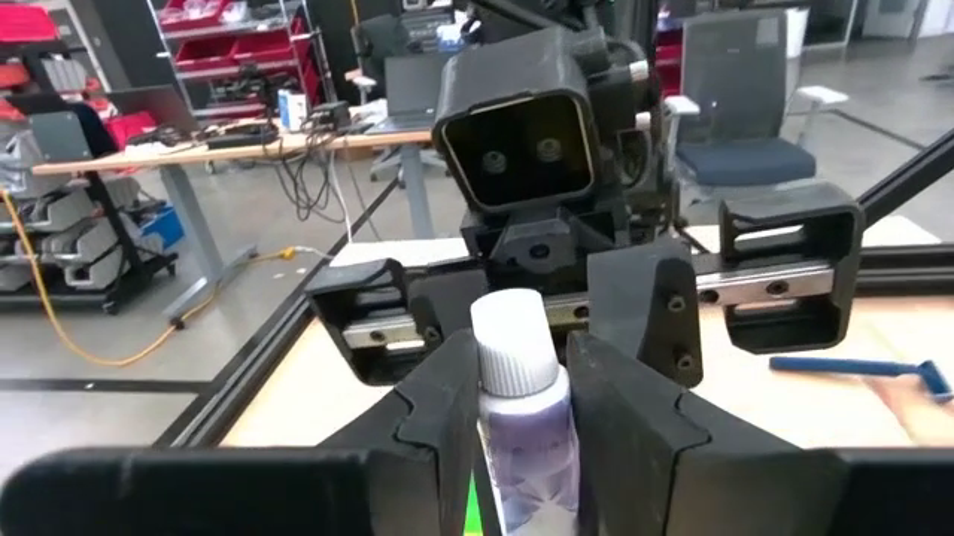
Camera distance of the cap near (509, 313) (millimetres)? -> 98 millimetres
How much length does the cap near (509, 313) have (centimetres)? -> 2.2 centimetres
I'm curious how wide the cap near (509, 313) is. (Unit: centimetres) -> 1.4 centimetres
